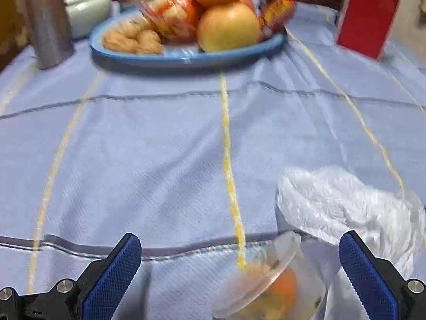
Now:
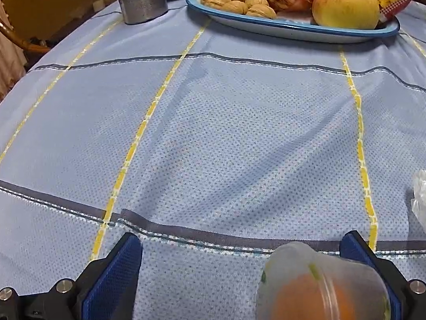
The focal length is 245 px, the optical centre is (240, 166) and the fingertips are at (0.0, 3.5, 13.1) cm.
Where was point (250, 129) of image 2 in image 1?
[135, 160]
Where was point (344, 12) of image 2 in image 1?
[222, 37]
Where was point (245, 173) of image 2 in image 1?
[130, 198]
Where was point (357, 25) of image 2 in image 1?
[236, 45]
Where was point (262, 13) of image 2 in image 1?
[149, 49]
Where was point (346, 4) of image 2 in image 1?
[223, 29]
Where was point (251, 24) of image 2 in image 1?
[139, 62]
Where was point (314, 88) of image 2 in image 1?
[191, 113]
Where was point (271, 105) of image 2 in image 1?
[153, 135]
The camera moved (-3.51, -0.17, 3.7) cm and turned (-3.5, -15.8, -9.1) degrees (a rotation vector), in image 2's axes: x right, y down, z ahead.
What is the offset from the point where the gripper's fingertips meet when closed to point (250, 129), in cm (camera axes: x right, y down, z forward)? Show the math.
Same point in image 1: (135, 160)
Lens distortion: too large to triangulate
Estimated depth ≈ 15.6 cm
Right of the camera = (x - centre x) · depth / focal length = (250 - 240) · 15.6 / 245 = 0.6 cm
Down from the camera = (y - centre y) · depth / focal length = (129 - 166) · 15.6 / 245 = -2.4 cm
Offset = (right, down, depth) - fingertips = (0.6, -2.4, 15.6) - (0.0, 3.5, 13.1) = (0.6, -5.9, 2.5) cm
If I closed now, would that point be between the fingertips? no
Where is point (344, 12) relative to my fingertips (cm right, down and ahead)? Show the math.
Same point in image 1: (222, 37)
Lens distortion: too large to triangulate
Estimated depth ≈ 20.8 cm
Right of the camera ≈ 11.1 cm
Down from the camera ≈ -16.5 cm
Offset = (right, down, depth) - fingertips = (11.1, -16.5, 20.8) - (0.0, 3.5, 13.1) = (11.1, -20.0, 7.7) cm
If I closed now, would that point be between the fingertips? no
